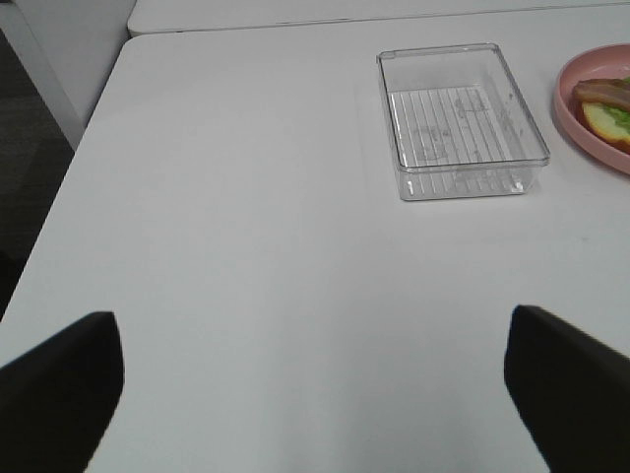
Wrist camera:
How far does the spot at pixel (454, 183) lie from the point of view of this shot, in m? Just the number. 0.453
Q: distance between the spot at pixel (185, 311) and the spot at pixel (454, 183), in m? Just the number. 0.266
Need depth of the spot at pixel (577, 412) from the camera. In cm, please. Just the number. 9.4
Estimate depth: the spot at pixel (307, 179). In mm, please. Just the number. 494
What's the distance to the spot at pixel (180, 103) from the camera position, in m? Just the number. 0.587
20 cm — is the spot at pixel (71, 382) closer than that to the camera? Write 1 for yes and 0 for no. 1
